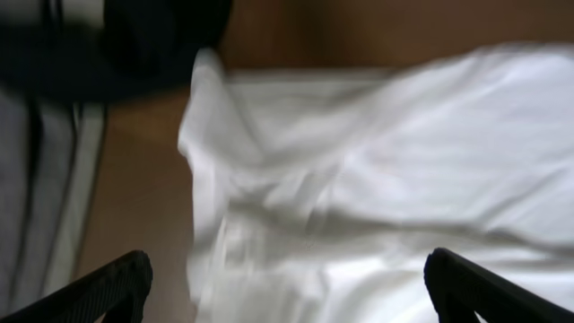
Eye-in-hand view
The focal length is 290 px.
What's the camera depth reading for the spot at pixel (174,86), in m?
About 0.247 metres.
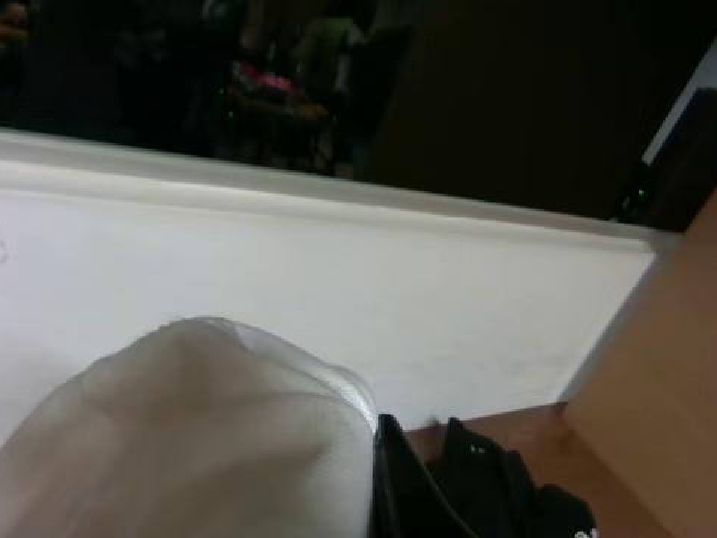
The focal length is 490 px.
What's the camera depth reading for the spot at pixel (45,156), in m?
About 0.354 metres.
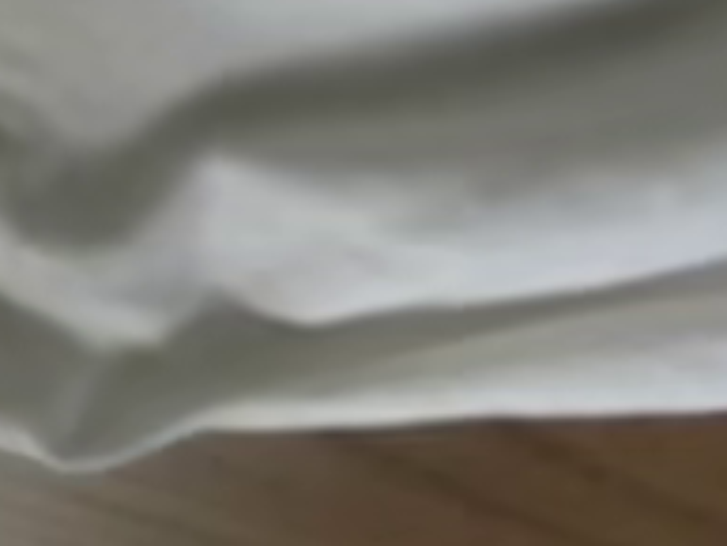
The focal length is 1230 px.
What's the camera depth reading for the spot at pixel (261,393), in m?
About 0.157 metres.
